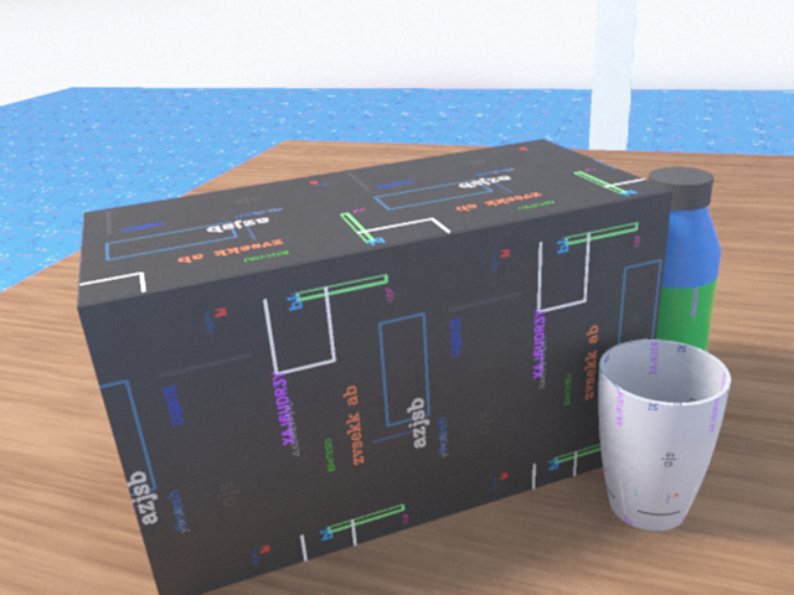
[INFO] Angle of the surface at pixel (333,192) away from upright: 90 degrees
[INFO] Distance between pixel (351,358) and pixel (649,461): 127 mm
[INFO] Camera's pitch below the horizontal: 26 degrees
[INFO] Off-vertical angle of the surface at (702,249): 23 degrees
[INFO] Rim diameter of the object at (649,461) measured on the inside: 48 mm
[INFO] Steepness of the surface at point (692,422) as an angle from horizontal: 88 degrees
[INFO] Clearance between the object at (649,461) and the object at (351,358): 4 mm
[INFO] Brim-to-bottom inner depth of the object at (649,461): 63 mm
